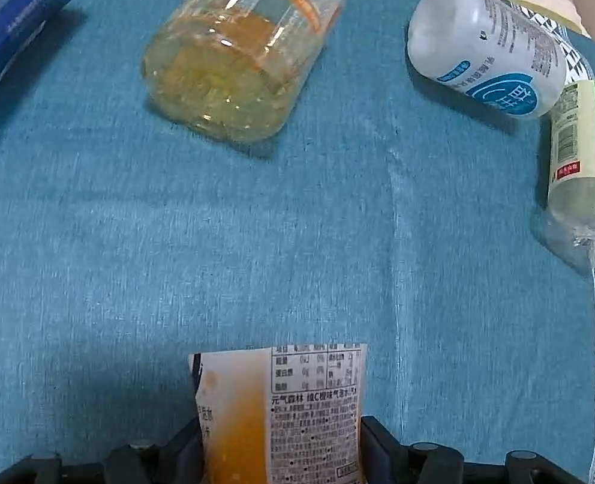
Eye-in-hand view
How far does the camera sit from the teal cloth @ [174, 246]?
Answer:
6.6in
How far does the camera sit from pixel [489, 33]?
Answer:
7.3in
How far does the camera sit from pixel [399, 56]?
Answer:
9.1in
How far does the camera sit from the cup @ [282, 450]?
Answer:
4.2in
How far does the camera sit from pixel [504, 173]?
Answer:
9.4in
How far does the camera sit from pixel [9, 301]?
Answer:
5.6in
